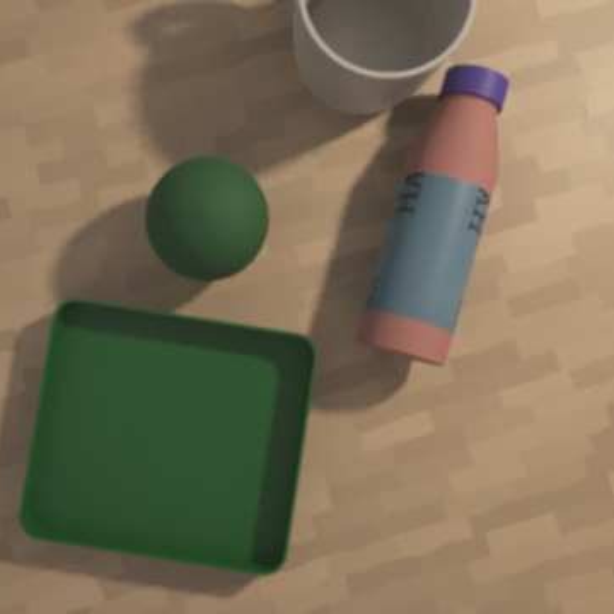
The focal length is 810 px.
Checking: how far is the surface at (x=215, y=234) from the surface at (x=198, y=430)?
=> approx. 103 millimetres
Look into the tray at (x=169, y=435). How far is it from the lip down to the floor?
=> approx. 17 millimetres
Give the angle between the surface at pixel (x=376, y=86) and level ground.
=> approx. 90 degrees
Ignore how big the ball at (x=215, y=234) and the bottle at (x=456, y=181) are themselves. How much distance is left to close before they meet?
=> approx. 53 millimetres
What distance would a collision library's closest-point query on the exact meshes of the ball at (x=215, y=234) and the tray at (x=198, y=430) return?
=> approx. 17 millimetres
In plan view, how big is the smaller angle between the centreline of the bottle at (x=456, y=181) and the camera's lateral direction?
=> approx. 74 degrees
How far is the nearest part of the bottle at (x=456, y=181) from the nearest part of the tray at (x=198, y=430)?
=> approx. 18 millimetres
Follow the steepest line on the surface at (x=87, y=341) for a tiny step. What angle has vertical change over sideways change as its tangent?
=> approx. 0 degrees
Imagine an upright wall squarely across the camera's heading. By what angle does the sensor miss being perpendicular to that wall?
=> approx. 7 degrees
